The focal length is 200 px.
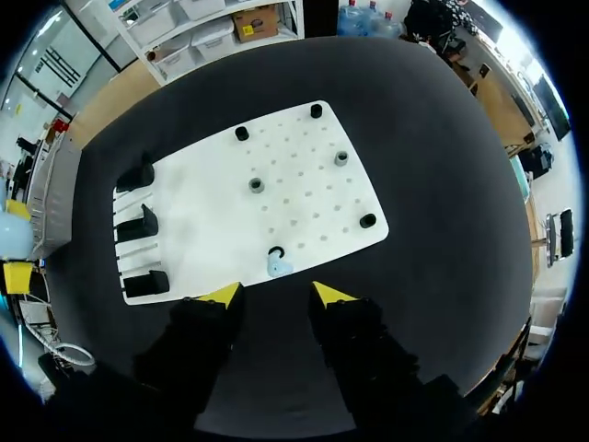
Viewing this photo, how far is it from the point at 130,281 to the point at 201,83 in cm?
28.2

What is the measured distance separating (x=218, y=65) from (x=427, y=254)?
1.254ft

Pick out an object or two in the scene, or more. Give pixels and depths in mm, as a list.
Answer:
- board (212,211): 172 mm
- small light blue earbud (277,267): 126 mm

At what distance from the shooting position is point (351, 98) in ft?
0.637

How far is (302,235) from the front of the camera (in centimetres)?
16.1

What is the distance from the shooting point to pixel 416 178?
0.167 m

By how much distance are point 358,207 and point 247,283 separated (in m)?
0.116

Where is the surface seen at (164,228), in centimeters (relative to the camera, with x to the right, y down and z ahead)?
(-12.2, 1.4, 17.4)

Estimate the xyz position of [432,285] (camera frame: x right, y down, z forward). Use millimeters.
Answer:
(148, 71, 143)

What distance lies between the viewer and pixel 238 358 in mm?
148

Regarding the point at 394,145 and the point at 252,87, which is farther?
the point at 252,87

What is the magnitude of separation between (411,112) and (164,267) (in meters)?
0.340

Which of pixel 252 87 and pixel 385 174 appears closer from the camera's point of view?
pixel 385 174

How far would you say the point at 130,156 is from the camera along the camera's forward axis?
21.4 centimetres

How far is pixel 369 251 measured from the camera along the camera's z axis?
0.158m

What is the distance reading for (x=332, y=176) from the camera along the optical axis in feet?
0.554

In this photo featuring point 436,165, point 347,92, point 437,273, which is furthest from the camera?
point 347,92

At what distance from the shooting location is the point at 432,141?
0.174 meters
